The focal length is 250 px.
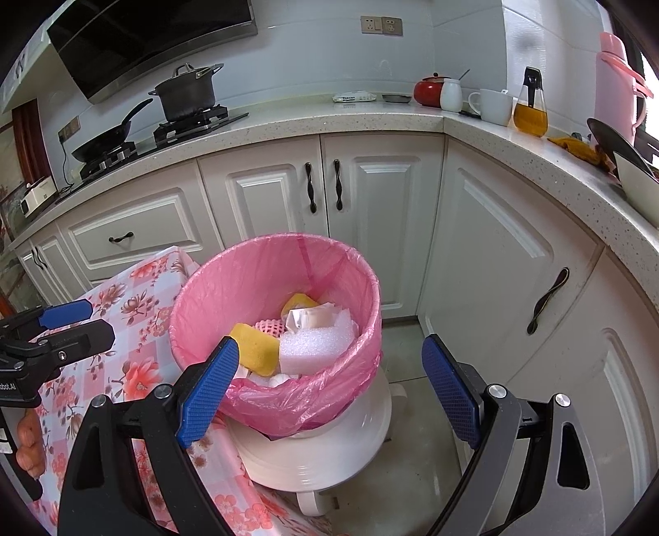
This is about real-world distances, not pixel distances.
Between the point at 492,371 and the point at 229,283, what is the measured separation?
518 millimetres

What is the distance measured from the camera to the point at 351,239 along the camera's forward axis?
694 millimetres

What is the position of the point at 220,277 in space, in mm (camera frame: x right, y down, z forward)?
(-157, 7, 335)

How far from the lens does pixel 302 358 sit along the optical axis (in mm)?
258

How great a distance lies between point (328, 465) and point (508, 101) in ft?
2.746

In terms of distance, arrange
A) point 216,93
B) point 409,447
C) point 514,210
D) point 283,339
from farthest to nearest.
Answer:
point 216,93 > point 409,447 > point 514,210 > point 283,339

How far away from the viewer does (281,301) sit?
0.416 m

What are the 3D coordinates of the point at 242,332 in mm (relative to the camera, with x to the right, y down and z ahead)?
(-108, 73, 292)

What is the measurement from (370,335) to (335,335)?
7.1 centimetres

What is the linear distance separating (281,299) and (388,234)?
394mm

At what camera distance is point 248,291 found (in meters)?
0.383

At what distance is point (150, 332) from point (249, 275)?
19.0 cm

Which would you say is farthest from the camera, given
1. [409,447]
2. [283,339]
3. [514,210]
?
[409,447]

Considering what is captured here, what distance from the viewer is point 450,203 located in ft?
1.842

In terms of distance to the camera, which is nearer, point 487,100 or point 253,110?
point 487,100

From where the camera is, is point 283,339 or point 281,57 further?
point 281,57

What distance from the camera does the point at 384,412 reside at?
0.349 m

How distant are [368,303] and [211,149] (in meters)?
0.471

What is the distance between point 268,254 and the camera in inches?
14.33

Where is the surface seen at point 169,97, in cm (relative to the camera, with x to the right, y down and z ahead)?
(-52.8, -56.7, 55.1)

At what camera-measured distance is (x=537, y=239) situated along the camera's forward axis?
0.929 ft

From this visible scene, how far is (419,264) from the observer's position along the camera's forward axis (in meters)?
0.763

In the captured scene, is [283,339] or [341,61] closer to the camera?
[283,339]
